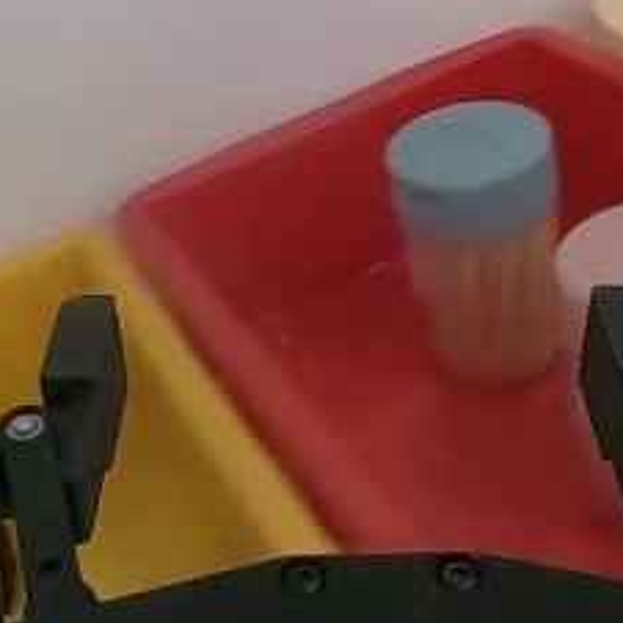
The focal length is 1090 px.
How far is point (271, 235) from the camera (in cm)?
39.6
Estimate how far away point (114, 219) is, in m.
0.38
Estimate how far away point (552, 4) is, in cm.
46.4
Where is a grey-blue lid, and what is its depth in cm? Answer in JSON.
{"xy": [475, 164], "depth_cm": 32.5}
